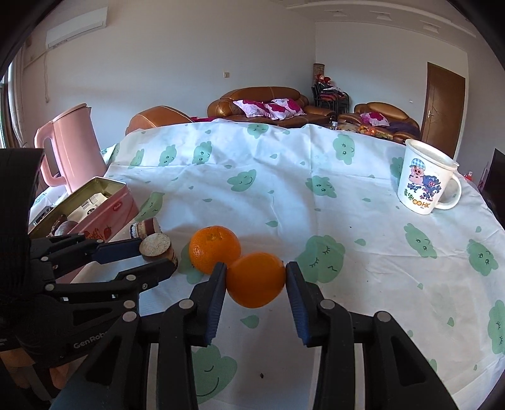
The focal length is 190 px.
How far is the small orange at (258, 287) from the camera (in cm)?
11.6
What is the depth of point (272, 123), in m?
2.206
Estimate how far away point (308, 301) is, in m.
0.078
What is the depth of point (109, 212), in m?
0.203
